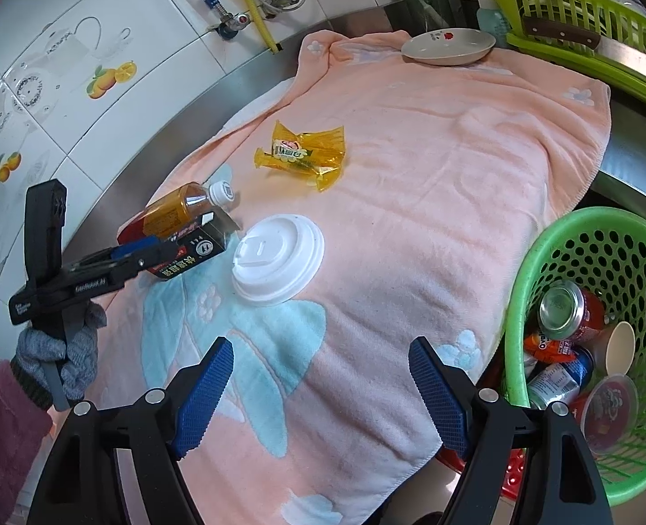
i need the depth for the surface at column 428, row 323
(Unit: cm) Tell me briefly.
From the lens, the surface at column 428, row 323 is about 16.2 cm away.

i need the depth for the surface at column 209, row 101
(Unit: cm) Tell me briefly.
From the lens, the surface at column 209, row 101 is about 42.3 cm away.

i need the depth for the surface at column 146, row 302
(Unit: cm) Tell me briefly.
From the lens, the surface at column 146, row 302 is about 31.0 cm away.

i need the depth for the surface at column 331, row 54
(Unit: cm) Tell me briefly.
From the lens, the surface at column 331, row 54 is about 51.0 cm away.

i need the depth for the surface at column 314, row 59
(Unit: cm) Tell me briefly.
From the lens, the surface at column 314, row 59 is about 48.2 cm away.

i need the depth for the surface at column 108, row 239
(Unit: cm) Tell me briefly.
From the lens, the surface at column 108, row 239 is about 39.4 cm away.

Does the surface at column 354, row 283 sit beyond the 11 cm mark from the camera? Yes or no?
Yes

